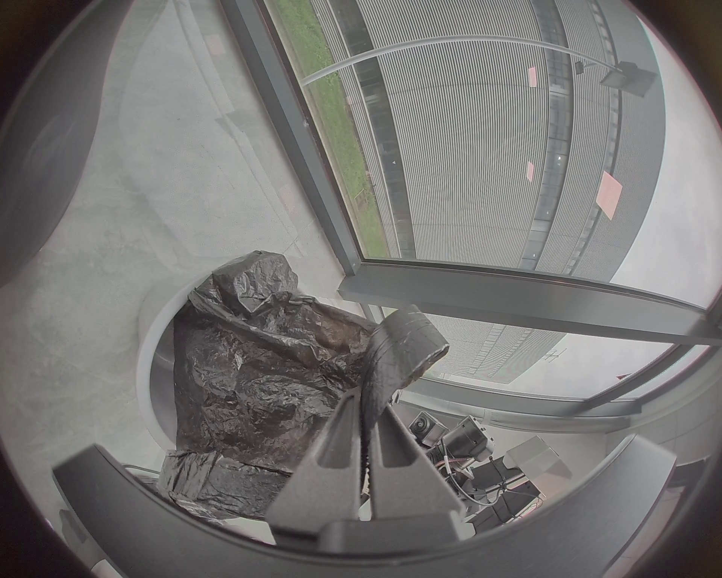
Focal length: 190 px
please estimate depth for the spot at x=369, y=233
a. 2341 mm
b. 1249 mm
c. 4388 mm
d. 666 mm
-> d
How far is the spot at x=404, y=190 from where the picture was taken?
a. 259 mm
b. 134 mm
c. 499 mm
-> c
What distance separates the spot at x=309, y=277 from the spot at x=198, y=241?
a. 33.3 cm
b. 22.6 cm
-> a
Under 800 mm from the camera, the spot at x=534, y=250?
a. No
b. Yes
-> b
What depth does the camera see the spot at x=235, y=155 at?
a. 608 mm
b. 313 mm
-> b
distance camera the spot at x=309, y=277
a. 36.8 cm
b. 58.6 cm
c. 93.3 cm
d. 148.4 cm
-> b
